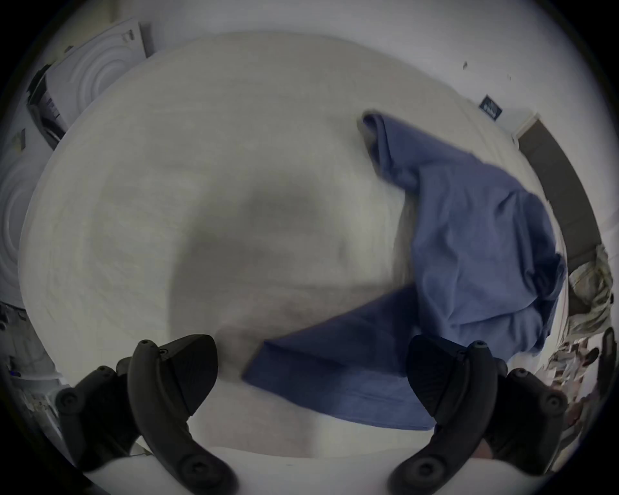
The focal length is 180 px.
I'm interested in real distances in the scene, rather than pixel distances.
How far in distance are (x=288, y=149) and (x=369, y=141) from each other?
0.241ft

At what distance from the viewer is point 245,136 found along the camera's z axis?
11.9 cm

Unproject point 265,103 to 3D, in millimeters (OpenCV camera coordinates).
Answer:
(-41, -134, 133)

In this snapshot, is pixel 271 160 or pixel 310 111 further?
pixel 310 111

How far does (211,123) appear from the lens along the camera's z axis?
0.119m

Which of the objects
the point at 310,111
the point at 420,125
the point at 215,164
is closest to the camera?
the point at 215,164

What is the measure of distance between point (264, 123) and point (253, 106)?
0.101 feet

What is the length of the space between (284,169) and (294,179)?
0.034ft

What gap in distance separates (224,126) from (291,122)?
0.184ft

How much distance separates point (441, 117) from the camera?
0.199 metres

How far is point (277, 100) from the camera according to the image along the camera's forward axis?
13.6 cm

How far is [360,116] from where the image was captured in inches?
5.76

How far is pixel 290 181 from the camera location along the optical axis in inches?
4.58

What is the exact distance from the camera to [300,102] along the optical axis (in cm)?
13.9

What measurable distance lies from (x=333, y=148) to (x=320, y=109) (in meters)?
0.055

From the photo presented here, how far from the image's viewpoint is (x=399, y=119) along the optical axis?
0.524 ft

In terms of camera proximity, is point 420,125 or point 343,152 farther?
point 420,125

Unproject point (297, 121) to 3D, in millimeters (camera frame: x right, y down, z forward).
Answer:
(-11, -105, 130)

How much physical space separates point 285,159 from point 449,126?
28.6cm

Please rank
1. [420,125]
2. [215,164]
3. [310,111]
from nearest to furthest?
[215,164] < [310,111] < [420,125]

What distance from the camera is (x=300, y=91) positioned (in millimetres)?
146

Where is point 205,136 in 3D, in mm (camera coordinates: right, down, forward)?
(-84, -90, 115)
